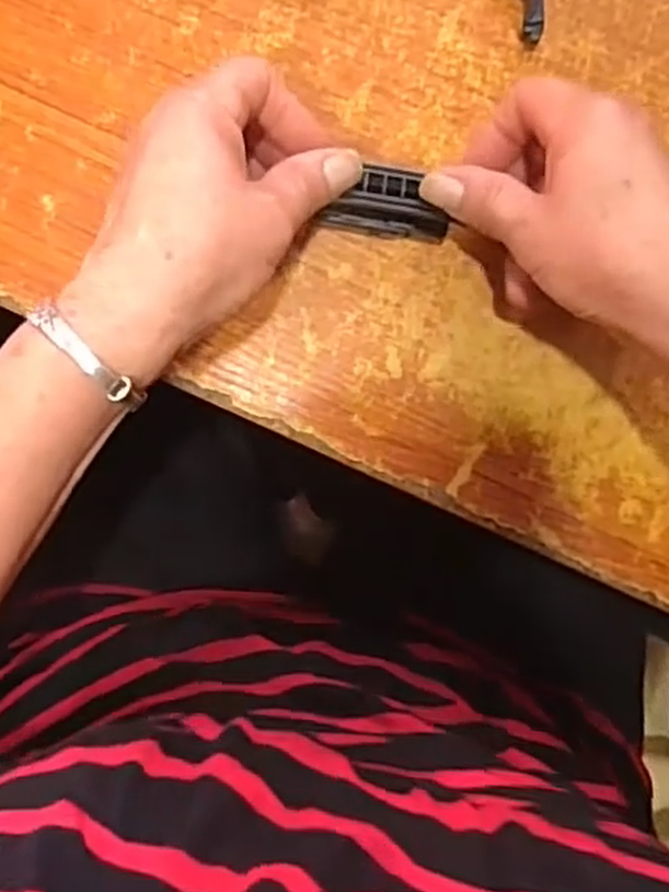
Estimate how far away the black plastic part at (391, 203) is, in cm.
36.0
